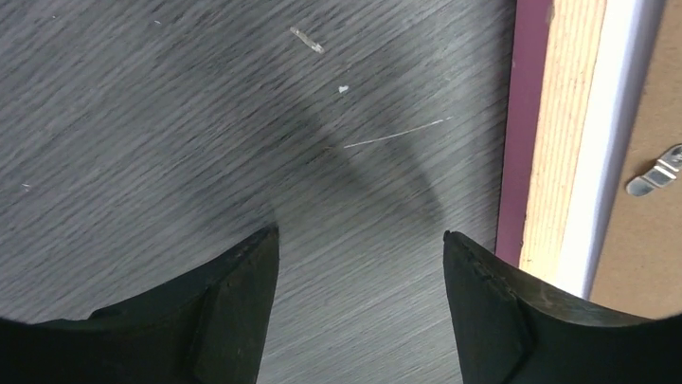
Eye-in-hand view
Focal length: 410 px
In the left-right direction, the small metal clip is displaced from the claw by 4.8 in to the right.
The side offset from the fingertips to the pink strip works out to 2.1 in to the right.
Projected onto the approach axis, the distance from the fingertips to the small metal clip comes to 1.0 in.
